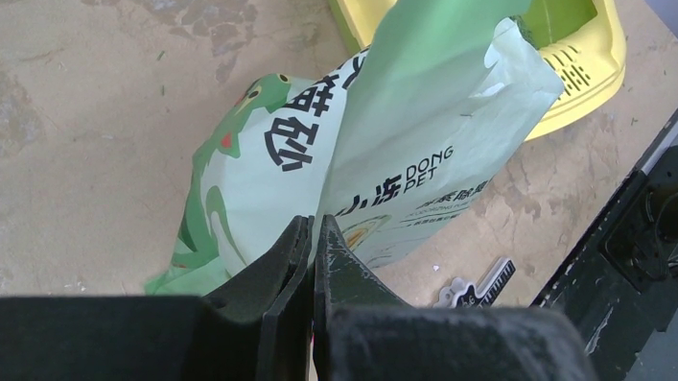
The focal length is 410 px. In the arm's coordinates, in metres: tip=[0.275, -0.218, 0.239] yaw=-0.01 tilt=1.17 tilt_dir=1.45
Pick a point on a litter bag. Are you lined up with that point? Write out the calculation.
Litter bag: at (375, 146)
Where the gripper would land if it went straight down: (258, 265)
Offset right in the image ≈ 0.017 m
Offset up in the image ≈ 0.026 m
Image right, in the arm's axes = (cos(yaw), sin(yaw)) = (cos(-0.01), sin(-0.01)) = (1.000, -0.010)
Image up, in the arm's axes = (-sin(yaw), cos(yaw)) = (0.010, 1.000)
Move = offset right · image right + offset up · image up = 0.017 · (1.000, -0.010) + 0.026 · (0.010, 1.000) = (0.017, 0.026) m
Target = tip + move = (0.275, -0.218) + (0.017, 0.026) = (0.292, -0.192) m
Length of the move = √(0.017² + 0.026²) = 0.031 m
Lined up (within 0.02 m)? 0.031 ≥ 0.02, so no
